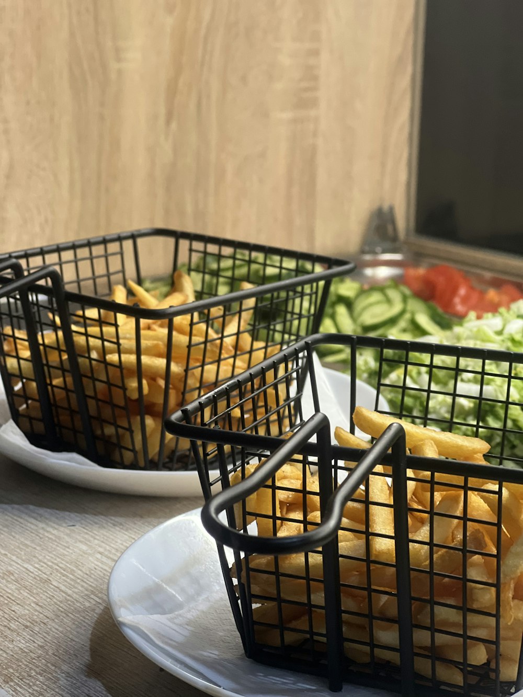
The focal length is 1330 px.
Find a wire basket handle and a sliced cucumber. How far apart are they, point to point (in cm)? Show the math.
Wire basket handle: at (270, 471), depth ≈ 50.5 cm
Sliced cucumber: at (381, 314), depth ≈ 133.2 cm
Offset in the image plane ≈ 14.2 cm
Depth offset = 133.2 - 50.5 = 82.7 cm
Total distance = √(offset in the image plane² + depth offset²) = √(14.2² + 82.7²) = 83.9 cm
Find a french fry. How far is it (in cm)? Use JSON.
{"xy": [421, 434], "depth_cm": 62.4}
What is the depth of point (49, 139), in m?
1.283
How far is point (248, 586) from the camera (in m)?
0.586
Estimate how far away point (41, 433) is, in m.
0.869
